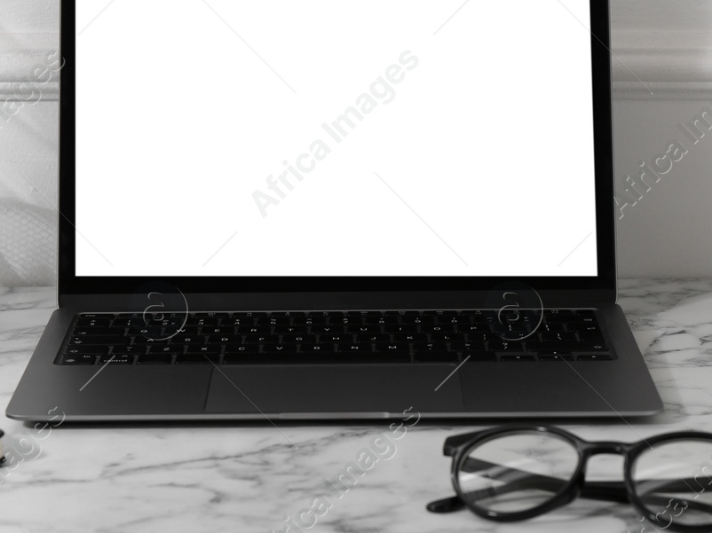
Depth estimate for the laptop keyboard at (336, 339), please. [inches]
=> 34.6 inches
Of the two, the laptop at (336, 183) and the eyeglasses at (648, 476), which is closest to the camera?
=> the eyeglasses
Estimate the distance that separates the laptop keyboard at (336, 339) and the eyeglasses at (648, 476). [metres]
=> 0.222 metres
